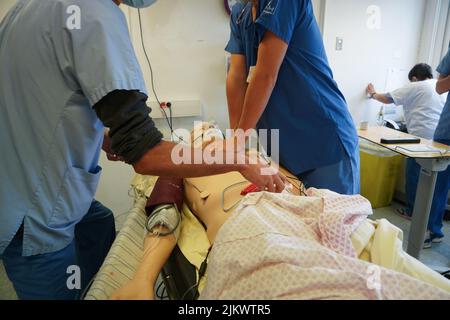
- shallower of the yellow medical waste bin at [378, 174] and the hospital bed at [134, 251]: the hospital bed
